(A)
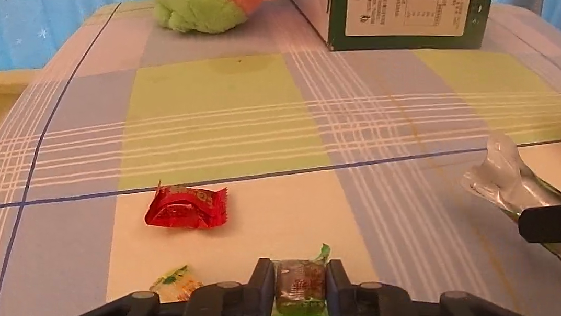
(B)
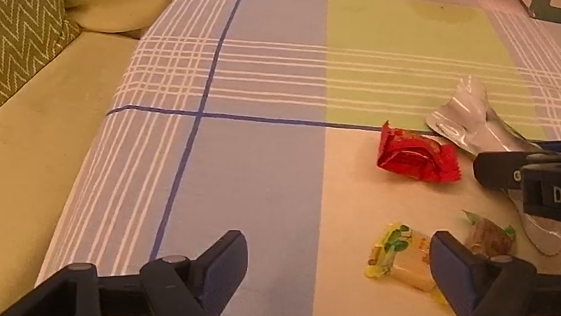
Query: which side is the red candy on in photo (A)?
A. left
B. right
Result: A
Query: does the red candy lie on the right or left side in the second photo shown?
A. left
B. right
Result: B
